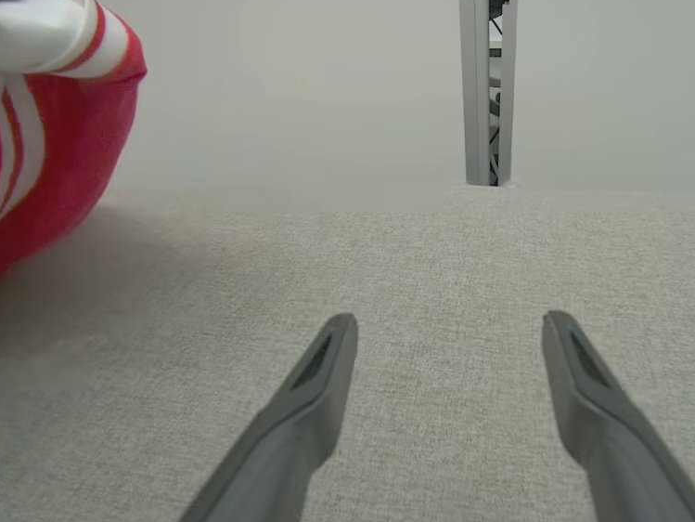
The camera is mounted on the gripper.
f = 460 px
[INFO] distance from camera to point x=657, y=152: 55 centimetres.
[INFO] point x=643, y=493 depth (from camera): 6 centimetres.
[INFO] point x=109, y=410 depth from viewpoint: 21 centimetres.
